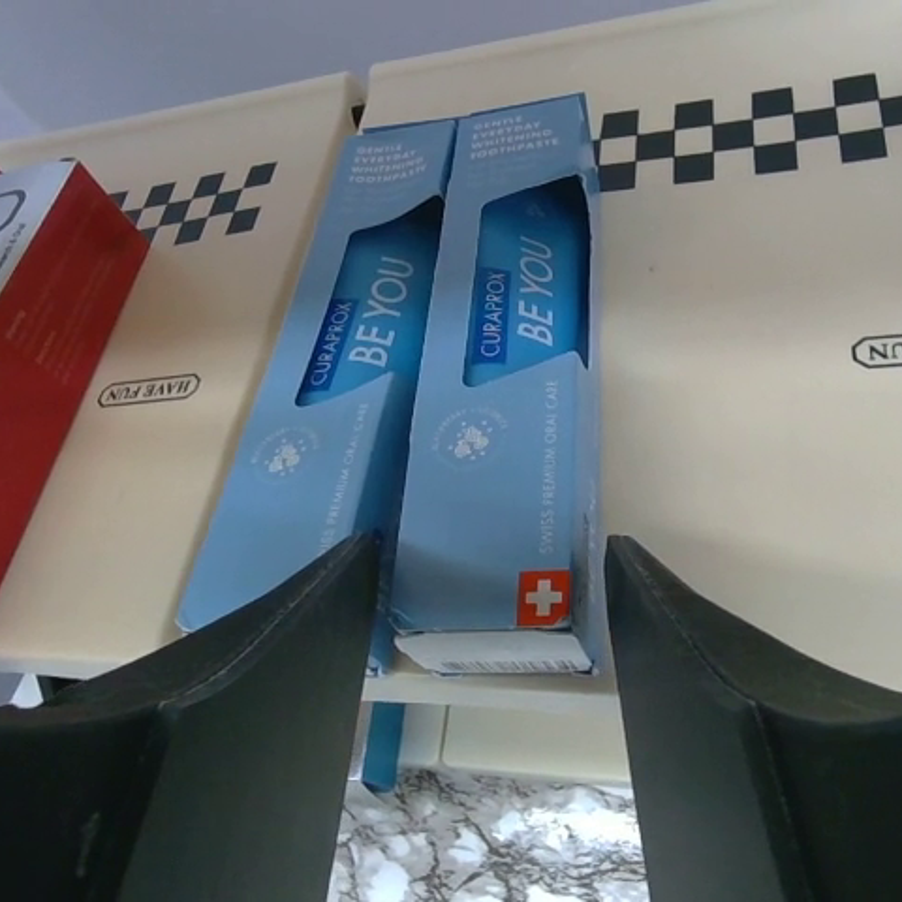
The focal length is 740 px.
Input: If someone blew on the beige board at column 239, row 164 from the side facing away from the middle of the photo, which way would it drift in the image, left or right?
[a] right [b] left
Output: a
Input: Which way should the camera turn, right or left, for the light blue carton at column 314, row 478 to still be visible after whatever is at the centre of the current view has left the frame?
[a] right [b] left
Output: b
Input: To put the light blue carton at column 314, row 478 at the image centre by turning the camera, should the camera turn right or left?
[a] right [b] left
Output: b
